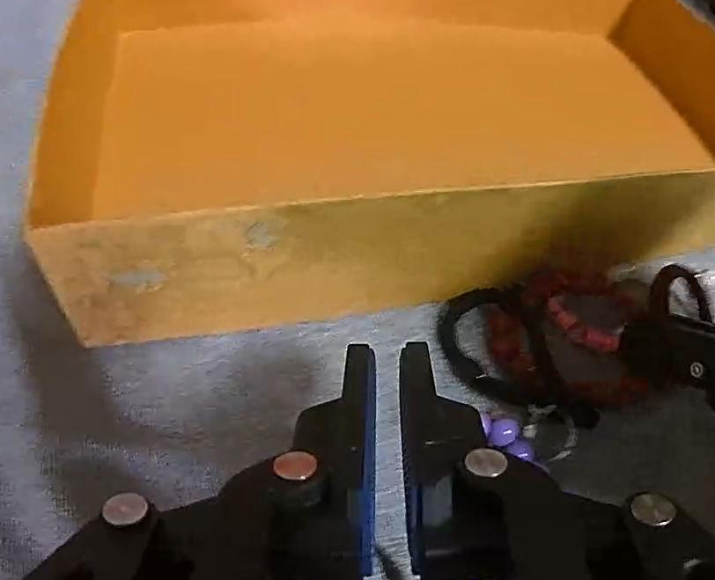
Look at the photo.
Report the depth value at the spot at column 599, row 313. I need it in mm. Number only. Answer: 205
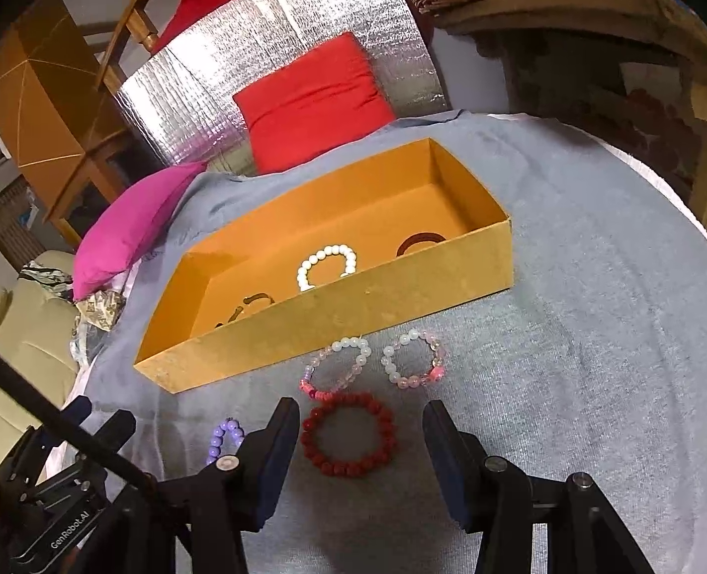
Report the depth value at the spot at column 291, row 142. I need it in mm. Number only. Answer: 744
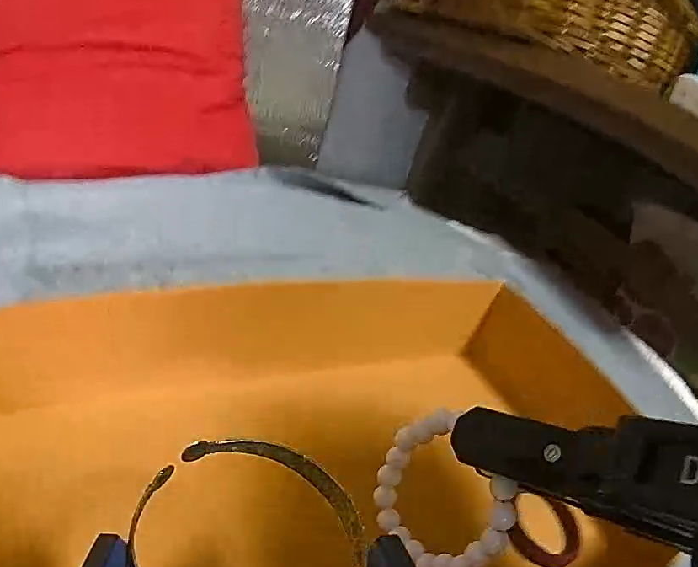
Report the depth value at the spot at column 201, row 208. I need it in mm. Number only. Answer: 484
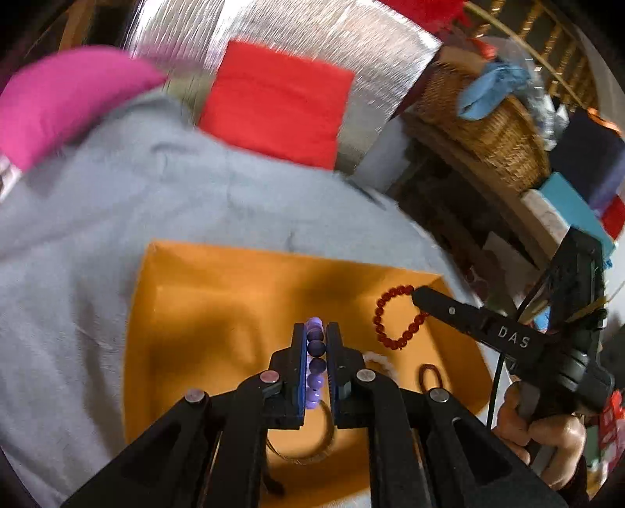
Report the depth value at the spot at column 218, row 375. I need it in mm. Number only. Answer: 172
